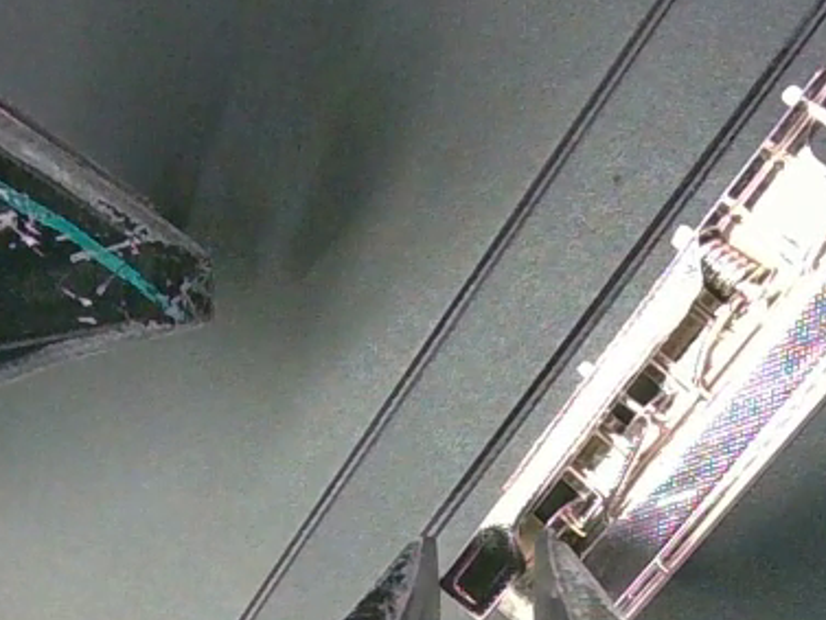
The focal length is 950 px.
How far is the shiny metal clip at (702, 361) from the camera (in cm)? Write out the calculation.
Actual size ~ 2.9 cm
Opposite edges: (636, 310), (792, 430)
Size in the image = sqrt((792 - 636)**2 + (430 - 310)**2) = 197 px
Distance = focal length * actual size / size in the image = 950 * 2.9 / 197 = 14.0 cm
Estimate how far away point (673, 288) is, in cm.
13.7
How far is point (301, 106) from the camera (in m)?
0.166
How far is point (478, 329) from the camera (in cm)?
16.0
